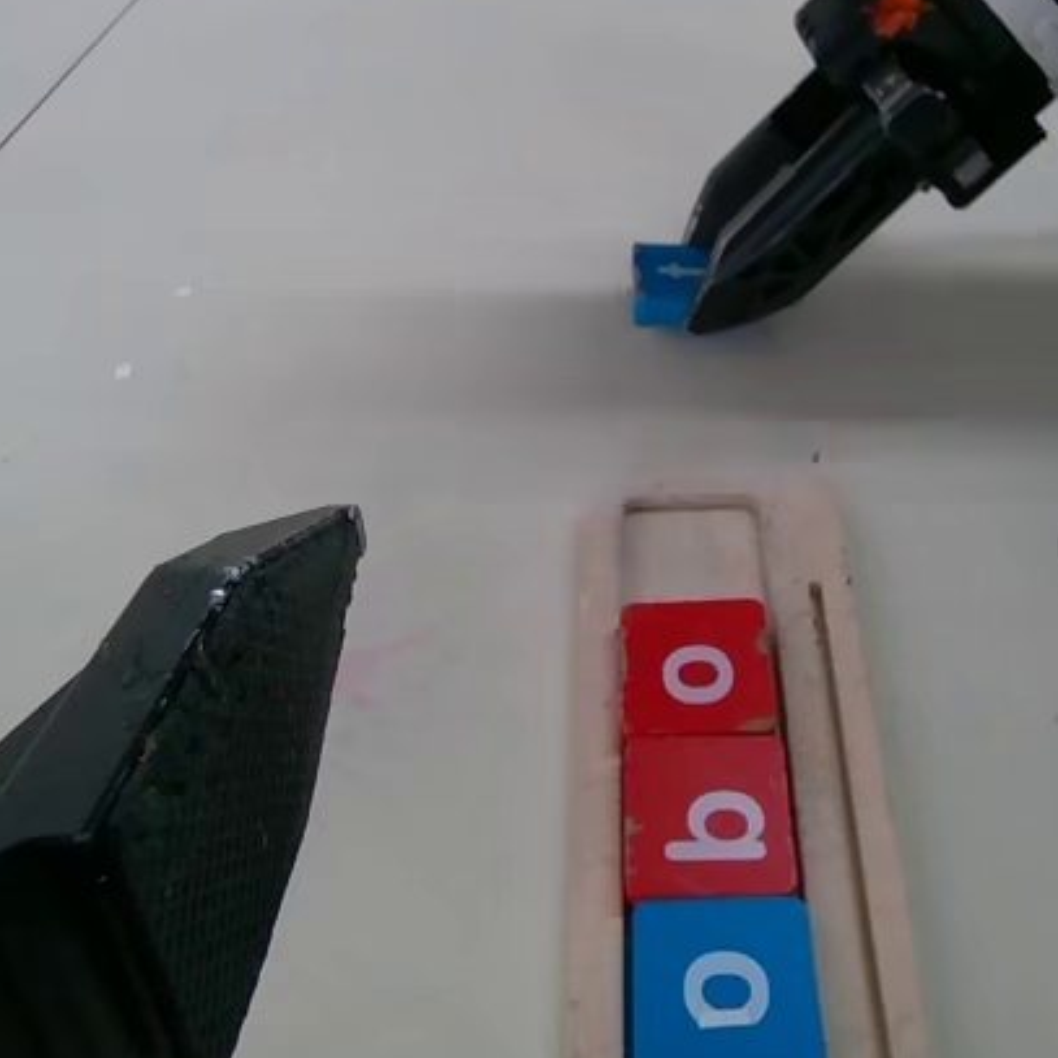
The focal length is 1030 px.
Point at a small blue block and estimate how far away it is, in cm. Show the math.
Location: (729, 1009)
Endpoints: (632, 991), (817, 991)
Span in the image = 817 − 632 = 185 px
Physical span ≈ 3.1 cm
Distance from the camera = focal length × physical span ÷ span in the image = 1030 × 3.1 ÷ 185 = 17.3 cm
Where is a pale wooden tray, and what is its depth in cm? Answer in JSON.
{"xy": [677, 541], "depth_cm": 23.4}
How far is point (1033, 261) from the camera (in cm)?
30.1
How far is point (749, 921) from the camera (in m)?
0.175
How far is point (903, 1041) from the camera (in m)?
0.167
